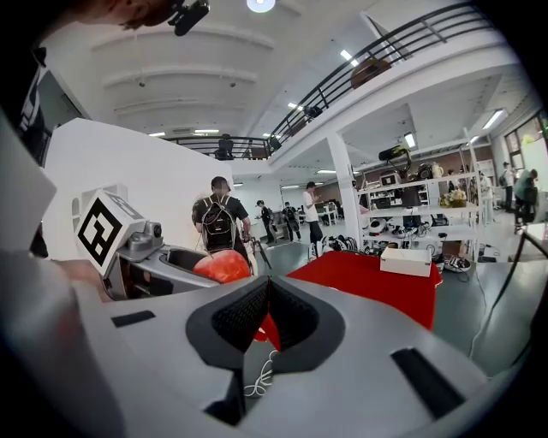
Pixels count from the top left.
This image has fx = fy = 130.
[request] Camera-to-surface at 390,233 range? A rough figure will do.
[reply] 1.8 metres
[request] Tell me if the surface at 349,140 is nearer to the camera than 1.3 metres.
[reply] No
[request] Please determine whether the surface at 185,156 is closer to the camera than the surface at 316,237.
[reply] Yes
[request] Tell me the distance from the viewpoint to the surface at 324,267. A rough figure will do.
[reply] 0.7 metres
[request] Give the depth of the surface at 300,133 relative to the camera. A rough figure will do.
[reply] 2.6 metres
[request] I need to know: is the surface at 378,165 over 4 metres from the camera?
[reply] No
